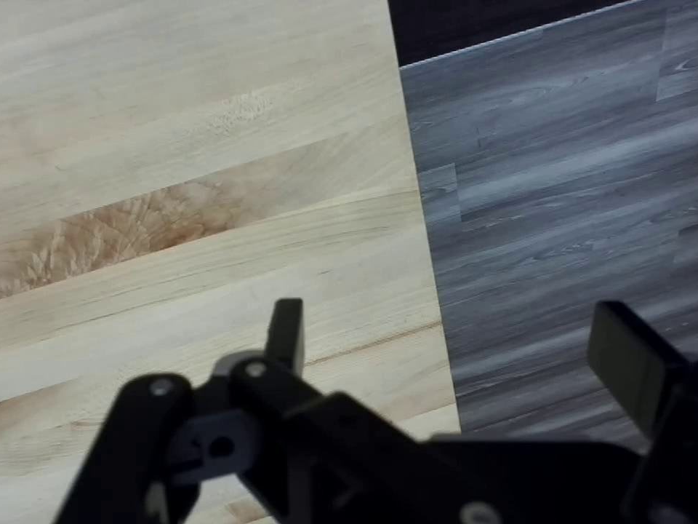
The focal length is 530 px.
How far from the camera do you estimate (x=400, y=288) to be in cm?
42.5

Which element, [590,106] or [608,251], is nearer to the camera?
[590,106]

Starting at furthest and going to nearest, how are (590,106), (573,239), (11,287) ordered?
1. (573,239)
2. (590,106)
3. (11,287)

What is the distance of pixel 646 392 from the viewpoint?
0.431 ft

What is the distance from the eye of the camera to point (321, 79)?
324mm

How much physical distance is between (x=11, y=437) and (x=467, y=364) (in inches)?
56.90

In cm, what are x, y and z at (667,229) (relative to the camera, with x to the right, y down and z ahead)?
(92.1, -9.4, 154.7)

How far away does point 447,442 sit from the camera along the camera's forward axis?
96mm

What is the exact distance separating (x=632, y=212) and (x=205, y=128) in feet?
4.78

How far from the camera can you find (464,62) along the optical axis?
46.09 inches

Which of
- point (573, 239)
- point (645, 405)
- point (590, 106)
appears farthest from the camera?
point (573, 239)

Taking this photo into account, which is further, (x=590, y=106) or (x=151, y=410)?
(x=590, y=106)

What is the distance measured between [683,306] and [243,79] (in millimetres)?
1859

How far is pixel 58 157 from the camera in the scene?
319mm

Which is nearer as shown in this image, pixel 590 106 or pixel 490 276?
pixel 590 106

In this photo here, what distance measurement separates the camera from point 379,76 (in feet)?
1.08

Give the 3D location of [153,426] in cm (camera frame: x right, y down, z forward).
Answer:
(-3.5, 2.9, 9.5)

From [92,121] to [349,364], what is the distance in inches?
10.70

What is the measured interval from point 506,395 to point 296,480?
6.117 ft

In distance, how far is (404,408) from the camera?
0.51 metres

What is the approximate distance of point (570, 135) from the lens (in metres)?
1.32

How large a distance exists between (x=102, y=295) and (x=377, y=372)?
0.768ft

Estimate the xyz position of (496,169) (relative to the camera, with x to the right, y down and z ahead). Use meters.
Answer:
(0.368, -0.229, 1.329)
